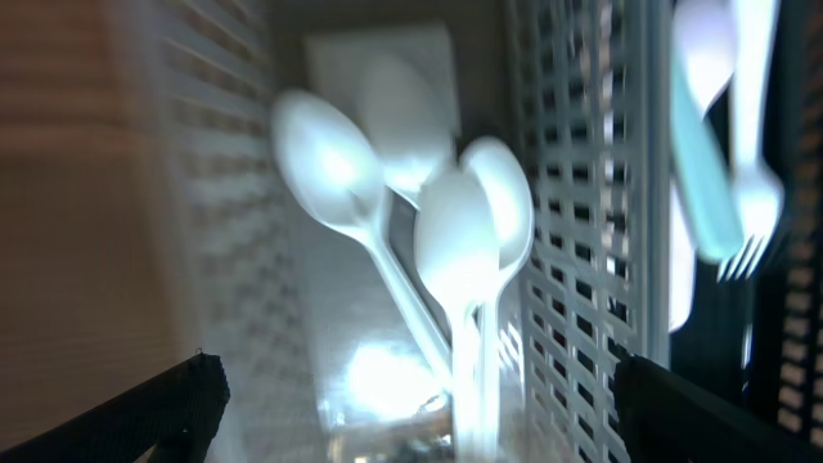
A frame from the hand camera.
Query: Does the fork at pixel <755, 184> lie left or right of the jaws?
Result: Right.
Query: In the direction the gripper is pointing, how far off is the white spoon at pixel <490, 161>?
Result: 9.8 cm.
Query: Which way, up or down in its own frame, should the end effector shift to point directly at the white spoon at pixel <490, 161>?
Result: Up.
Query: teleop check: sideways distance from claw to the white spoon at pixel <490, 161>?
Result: Right: 3.2 cm.
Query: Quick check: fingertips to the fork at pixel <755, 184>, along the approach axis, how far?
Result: 11.4 cm.
